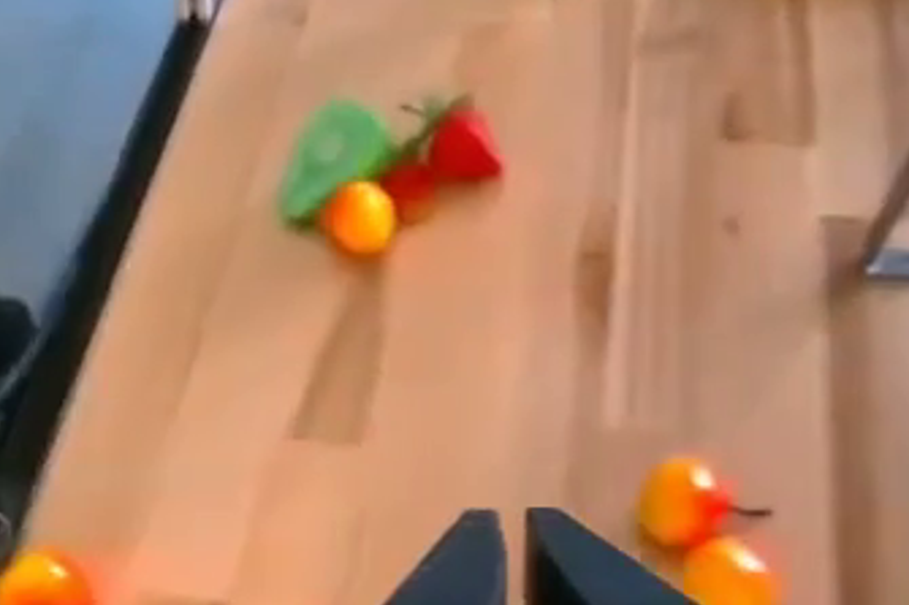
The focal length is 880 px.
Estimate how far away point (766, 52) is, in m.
0.433
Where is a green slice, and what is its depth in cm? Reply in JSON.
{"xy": [343, 155], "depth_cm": 39.6}
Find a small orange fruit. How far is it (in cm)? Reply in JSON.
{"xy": [359, 221], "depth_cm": 38.5}
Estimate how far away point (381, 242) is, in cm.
39.2
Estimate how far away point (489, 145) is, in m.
0.401
